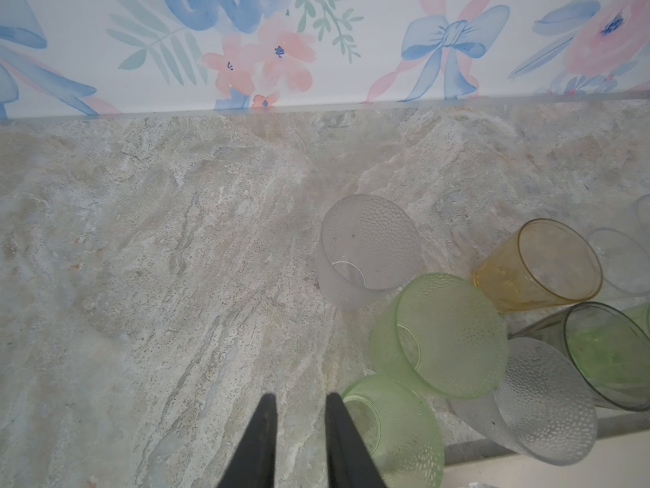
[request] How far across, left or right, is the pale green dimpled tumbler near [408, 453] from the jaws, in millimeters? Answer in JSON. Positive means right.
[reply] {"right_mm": 77}
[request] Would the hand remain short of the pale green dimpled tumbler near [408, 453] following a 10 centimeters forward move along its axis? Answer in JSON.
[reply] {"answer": false}
